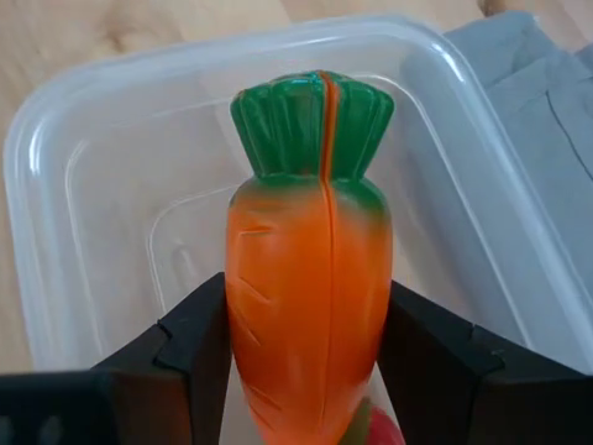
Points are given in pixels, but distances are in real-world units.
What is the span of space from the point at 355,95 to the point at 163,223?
0.278ft

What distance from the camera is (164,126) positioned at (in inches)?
5.78

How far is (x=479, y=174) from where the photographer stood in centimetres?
15.1

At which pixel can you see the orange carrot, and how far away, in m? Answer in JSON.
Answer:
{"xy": [308, 297], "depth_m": 0.077}

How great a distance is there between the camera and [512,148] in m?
0.157

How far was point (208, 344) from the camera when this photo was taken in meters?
0.072

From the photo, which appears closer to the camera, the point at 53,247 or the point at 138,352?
the point at 138,352

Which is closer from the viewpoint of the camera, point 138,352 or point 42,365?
point 138,352

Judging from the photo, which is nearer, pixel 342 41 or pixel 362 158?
pixel 362 158

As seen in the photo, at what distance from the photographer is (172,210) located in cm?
13.9

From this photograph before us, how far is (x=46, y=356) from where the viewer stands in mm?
118

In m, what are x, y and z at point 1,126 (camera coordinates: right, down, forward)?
(-0.104, -0.034, 0.134)

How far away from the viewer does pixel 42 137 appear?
0.447ft

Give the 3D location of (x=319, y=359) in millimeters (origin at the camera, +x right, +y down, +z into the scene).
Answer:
(4, 27, 81)

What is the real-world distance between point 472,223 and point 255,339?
0.332ft

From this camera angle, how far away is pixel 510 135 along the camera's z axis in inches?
6.23
